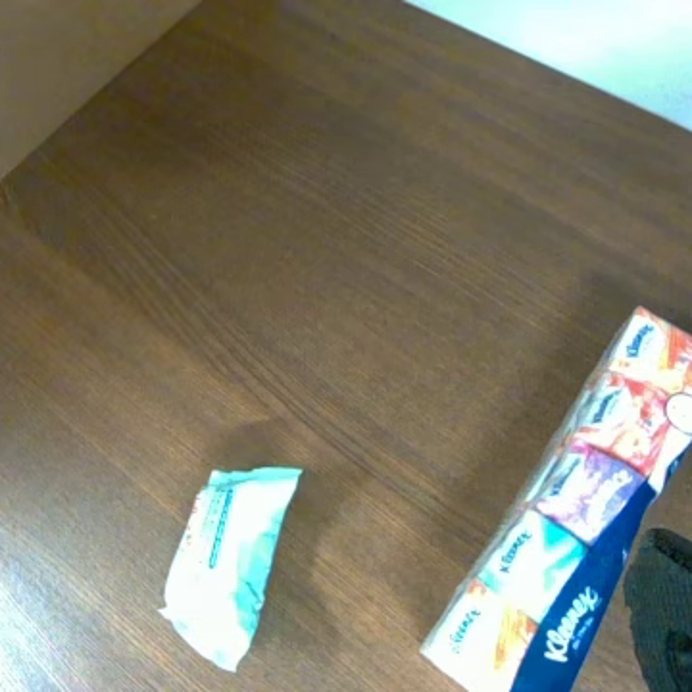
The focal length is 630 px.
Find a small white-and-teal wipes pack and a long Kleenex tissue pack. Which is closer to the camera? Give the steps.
Small white-and-teal wipes pack: pixel (223, 556), depth ≈ 38.8 cm
Long Kleenex tissue pack: pixel (510, 637), depth ≈ 34.7 cm
Comparison: 34.7 < 38.8
Closer: long Kleenex tissue pack
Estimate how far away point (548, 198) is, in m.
0.53
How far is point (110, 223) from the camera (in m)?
0.55
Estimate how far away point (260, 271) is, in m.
0.52
